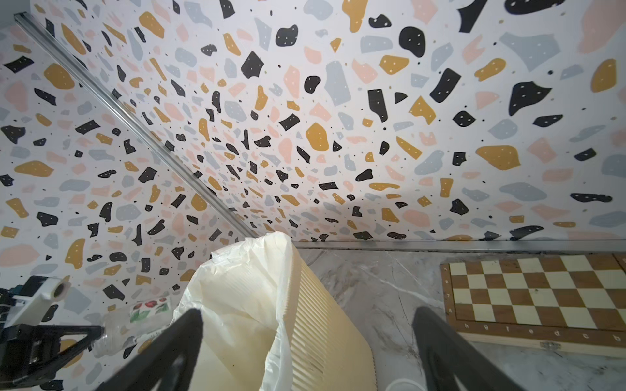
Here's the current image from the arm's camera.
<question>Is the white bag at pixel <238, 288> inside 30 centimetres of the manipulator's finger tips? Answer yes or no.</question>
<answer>no</answer>
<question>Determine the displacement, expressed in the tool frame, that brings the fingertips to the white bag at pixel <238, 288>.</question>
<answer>14.0 centimetres left, 25.7 centimetres down and 24.3 centimetres forward</answer>
